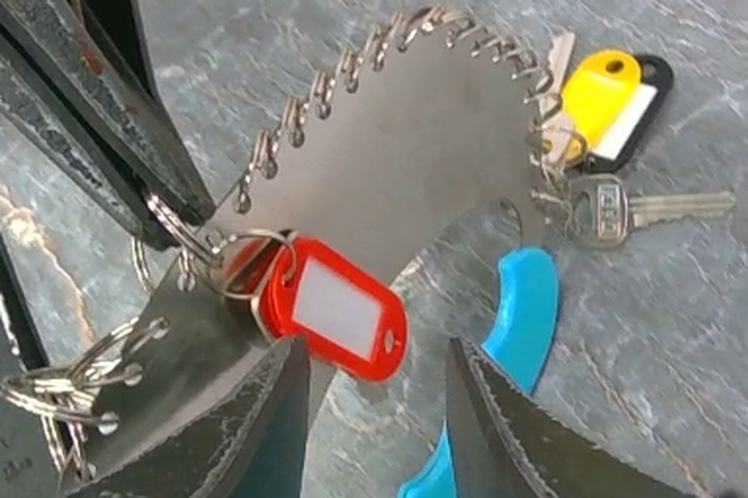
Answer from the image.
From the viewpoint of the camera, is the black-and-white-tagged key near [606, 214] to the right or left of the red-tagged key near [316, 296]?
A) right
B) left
A
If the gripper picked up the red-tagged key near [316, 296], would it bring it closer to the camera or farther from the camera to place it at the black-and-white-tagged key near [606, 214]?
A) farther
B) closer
A
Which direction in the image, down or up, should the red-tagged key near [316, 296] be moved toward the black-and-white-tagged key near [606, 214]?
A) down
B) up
B
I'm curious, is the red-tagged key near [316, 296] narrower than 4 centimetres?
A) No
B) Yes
B
